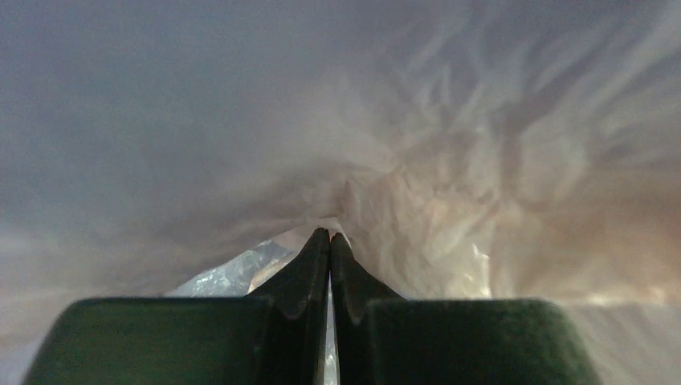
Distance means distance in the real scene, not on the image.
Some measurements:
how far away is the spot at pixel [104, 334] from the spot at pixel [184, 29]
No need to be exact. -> About 17 cm
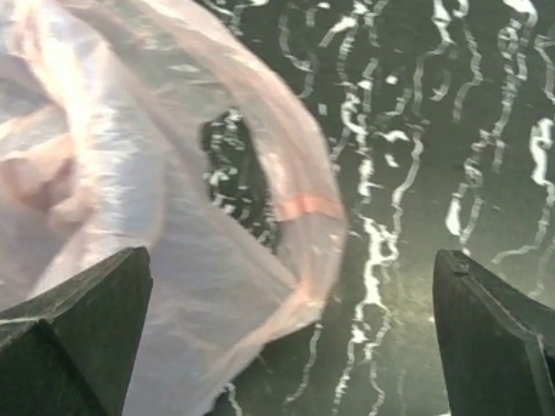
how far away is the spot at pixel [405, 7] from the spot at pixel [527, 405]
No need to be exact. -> About 47 cm
